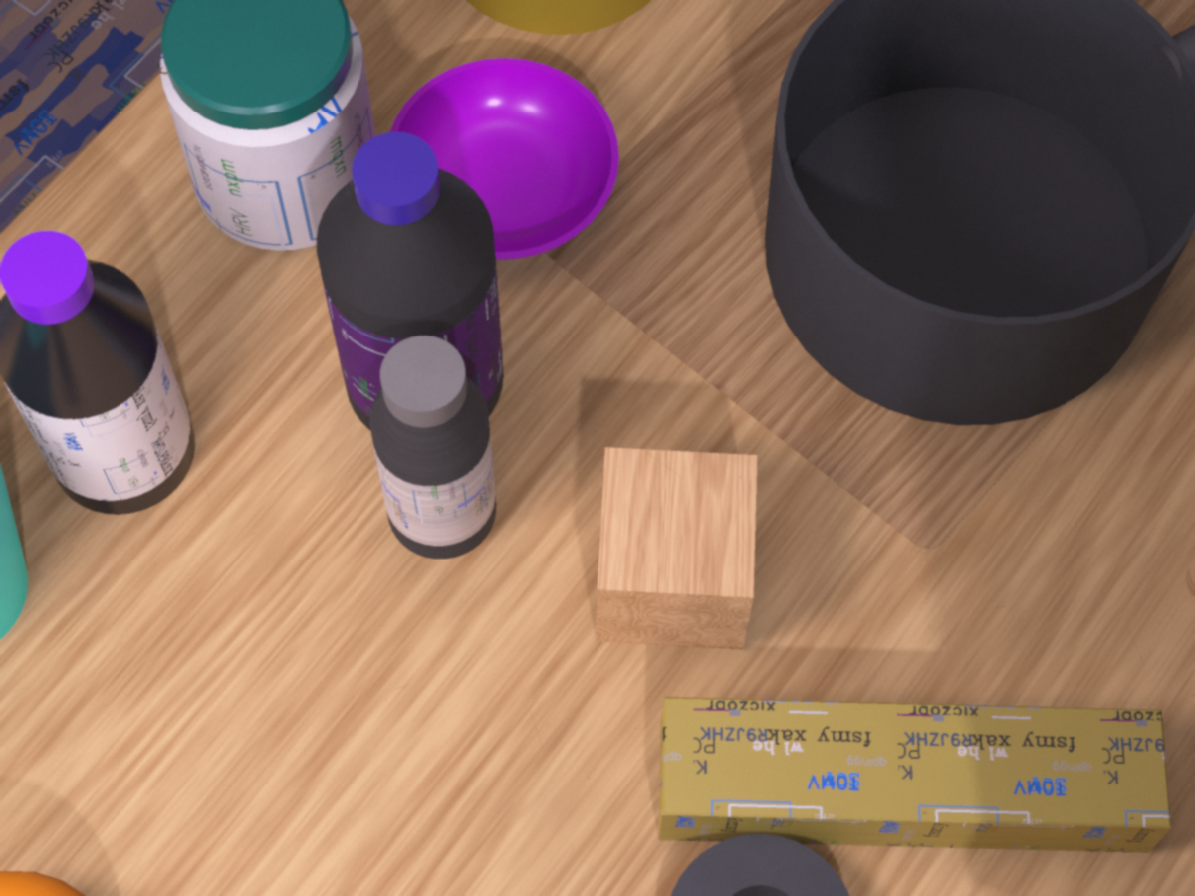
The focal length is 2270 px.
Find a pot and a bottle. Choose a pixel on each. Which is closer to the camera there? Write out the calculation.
Pot: at (979, 197), depth ≈ 97.2 cm
Bottle: at (408, 267), depth ≈ 81.0 cm
Compare the depths: 81.0 < 97.2
Closer to the camera: bottle
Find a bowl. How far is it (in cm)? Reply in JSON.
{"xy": [520, 147], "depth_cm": 98.0}
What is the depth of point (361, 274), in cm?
81.6
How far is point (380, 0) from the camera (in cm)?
101.7
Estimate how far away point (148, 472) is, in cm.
88.9
